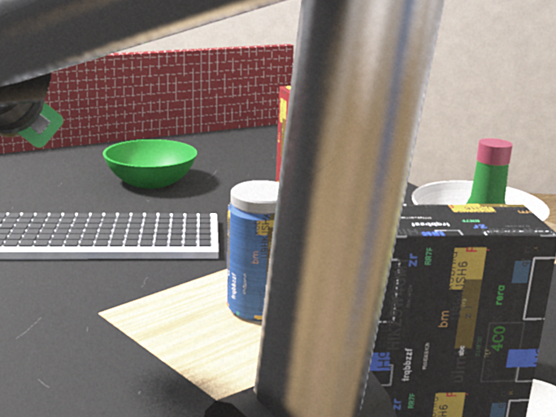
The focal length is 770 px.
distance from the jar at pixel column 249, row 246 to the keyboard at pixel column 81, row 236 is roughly 12.0 inches
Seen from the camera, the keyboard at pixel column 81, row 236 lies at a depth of 39.7 inches.
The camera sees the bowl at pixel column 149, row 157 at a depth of 51.7 inches.
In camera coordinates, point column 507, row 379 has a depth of 22.6 inches.
